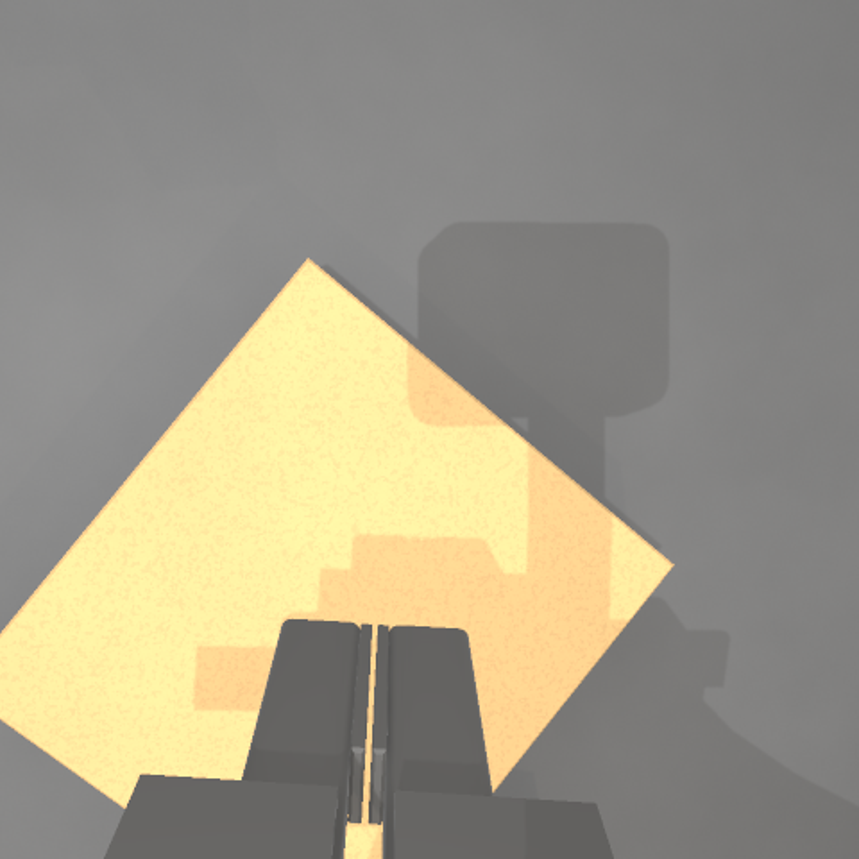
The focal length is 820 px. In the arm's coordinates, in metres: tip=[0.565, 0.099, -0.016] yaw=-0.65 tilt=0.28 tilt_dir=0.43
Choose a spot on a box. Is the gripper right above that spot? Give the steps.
Box: at (319, 528)
Spot straight below the gripper: (338, 557)
Gap right in the picture ≈ -0.005 m
Gap up in the picture ≈ 0.008 m
Picture right, in the arm's axes = (cos(yaw), sin(yaw)) = (cos(-0.65), sin(-0.65)) = (0.796, -0.605)
Picture up, in the arm's axes = (-sin(yaw), cos(yaw)) = (0.605, 0.796)
Move = gap right * picture right + gap up * picture up = -0.005 * (0.796, -0.605) + 0.008 * (0.605, 0.796) = (0.001, 0.009) m
Target = tip + move = (0.565, 0.099) + (0.001, 0.009) = (0.566, 0.108) m
Distance to move = sqrt(0.001^2 + 0.009^2) = 0.009 m
Lined up (within 0.02 m)? 0.009 < 0.02, so yes
